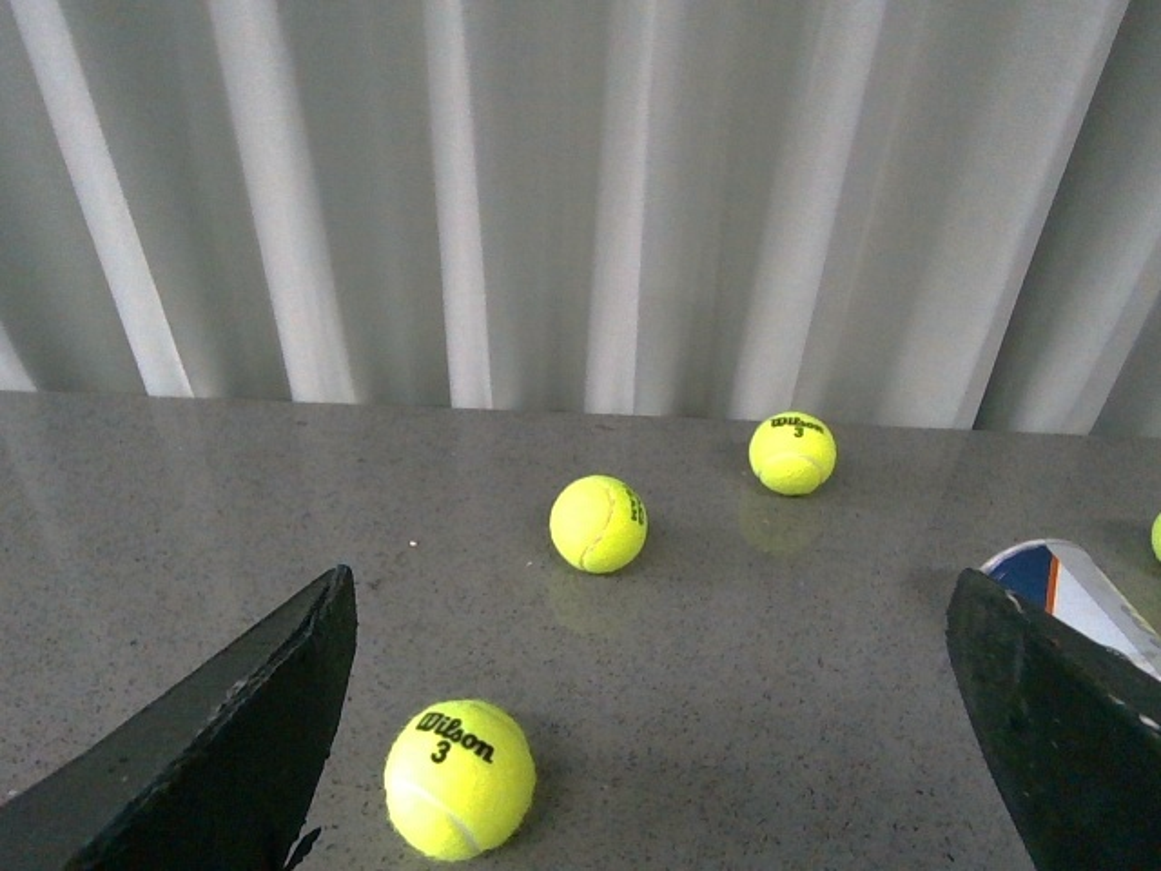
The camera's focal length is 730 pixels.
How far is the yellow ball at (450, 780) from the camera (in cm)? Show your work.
Actual span ~ 6.6 cm
Endpoints: (385, 780), (534, 780)
Span in the image = 534 - 385 = 149 px
Distance from the camera = focal length * actual span / span in the image = 730 * 6.6 / 149 = 32.3 cm
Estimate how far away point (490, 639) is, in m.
0.453
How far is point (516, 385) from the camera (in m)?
0.710
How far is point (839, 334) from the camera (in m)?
0.684
